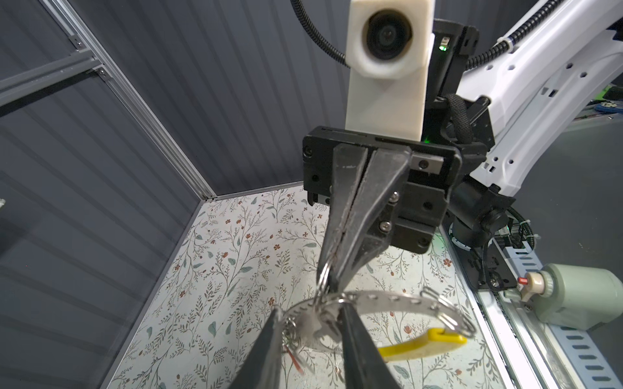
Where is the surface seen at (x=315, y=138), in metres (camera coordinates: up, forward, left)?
(0.036, 0.149, -0.003)

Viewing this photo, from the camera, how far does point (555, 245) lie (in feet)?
1.296

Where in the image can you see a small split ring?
[322,274]

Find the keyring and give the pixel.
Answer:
(388, 299)

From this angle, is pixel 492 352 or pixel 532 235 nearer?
pixel 492 352

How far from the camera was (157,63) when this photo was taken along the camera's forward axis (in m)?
0.552

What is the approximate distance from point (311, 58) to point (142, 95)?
1.584ft

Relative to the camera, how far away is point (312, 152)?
15.7cm

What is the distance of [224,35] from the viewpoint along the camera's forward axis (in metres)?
0.502

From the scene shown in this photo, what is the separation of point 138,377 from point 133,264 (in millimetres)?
245

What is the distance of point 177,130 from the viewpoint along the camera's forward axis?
680mm

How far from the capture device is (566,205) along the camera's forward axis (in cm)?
43.6

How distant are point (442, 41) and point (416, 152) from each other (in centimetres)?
8.6

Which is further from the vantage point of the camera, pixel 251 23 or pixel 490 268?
pixel 251 23

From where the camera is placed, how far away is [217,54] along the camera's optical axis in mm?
528

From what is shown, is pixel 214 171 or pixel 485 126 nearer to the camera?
pixel 485 126

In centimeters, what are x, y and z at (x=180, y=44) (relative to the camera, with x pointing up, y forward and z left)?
(33.5, 52.0, 31.2)

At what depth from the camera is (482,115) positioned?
0.211 metres

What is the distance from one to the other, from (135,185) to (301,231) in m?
0.473
